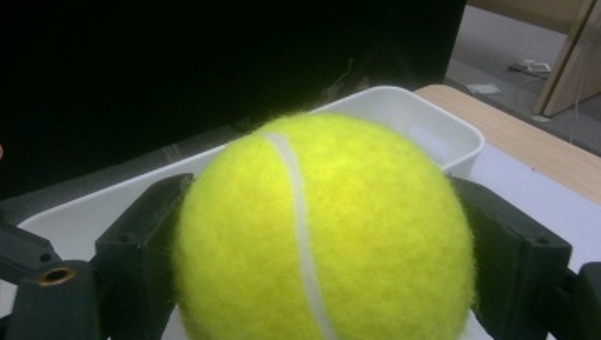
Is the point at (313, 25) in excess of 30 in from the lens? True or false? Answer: true
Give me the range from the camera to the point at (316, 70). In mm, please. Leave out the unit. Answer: 1381
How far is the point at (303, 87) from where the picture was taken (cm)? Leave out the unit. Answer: 139.4
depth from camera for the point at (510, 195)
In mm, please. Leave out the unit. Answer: 328
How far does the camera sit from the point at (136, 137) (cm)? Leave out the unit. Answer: 115.3
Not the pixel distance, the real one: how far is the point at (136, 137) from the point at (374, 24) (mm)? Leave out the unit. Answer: 944
